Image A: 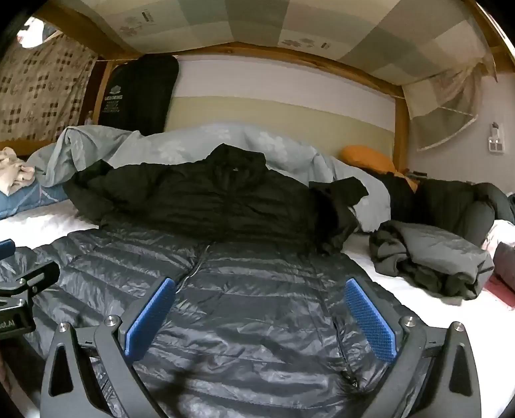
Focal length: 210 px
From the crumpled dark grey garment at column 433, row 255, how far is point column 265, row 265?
About 0.289 m.
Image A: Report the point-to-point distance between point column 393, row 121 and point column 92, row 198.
About 1.661 m.
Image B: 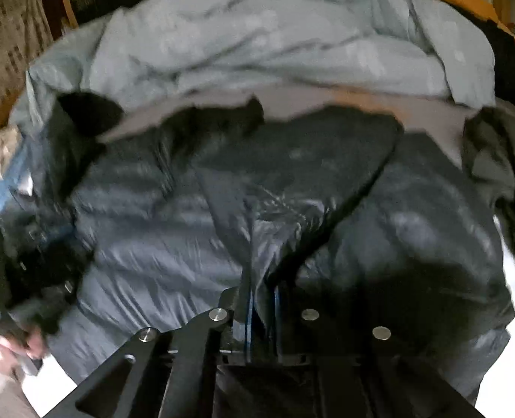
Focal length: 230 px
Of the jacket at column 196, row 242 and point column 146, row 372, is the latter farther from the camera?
No.
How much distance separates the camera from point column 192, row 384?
About 0.045 m.
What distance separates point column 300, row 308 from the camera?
About 0.082 m.
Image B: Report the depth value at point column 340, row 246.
About 0.146 m.
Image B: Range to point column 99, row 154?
About 0.319 m.
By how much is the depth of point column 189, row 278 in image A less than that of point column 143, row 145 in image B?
0.044 m.
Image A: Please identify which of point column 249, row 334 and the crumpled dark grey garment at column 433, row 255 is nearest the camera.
Point column 249, row 334.
